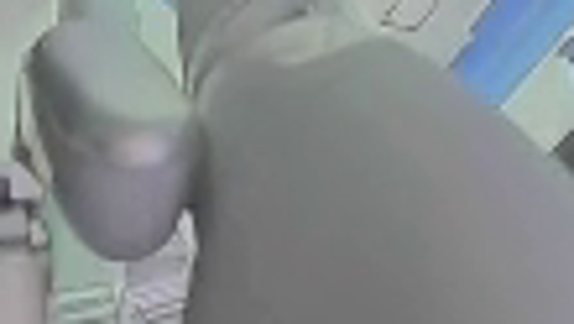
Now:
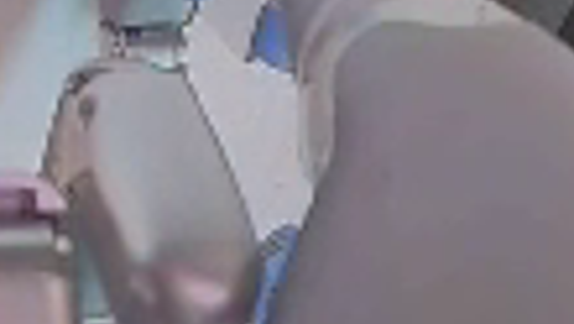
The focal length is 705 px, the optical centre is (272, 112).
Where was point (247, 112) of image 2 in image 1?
hidden
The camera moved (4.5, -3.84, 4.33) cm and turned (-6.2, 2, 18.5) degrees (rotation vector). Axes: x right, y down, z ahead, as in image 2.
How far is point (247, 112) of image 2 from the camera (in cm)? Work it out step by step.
In image 1: hidden, so can't triangulate
Depth ~ 24.1 cm
